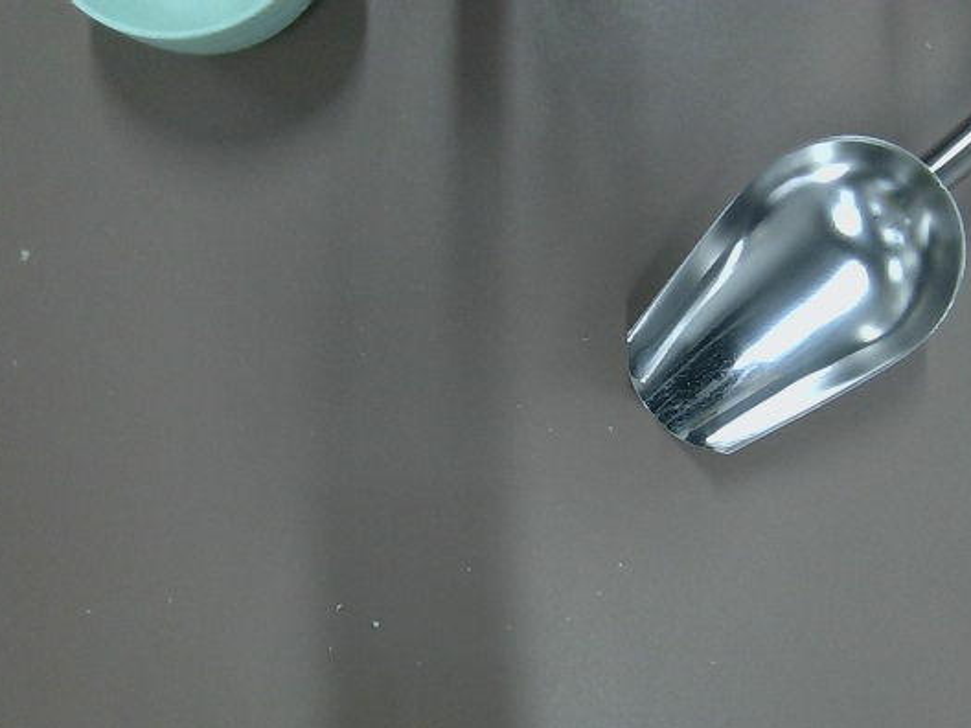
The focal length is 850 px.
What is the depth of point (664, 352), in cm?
37.8
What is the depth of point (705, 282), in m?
0.367
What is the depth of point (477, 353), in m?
0.399
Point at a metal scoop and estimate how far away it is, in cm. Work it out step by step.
Pixel: (804, 296)
Edge pixels: (849, 137), (948, 309)
Size in the image = sqrt((948 - 849)**2 + (309 - 137)**2) = 198 px
True size ~ 8.1 cm
Distance from the camera = focal length * true size / size in the image = 850 * 8.1 / 198 = 34.8 cm
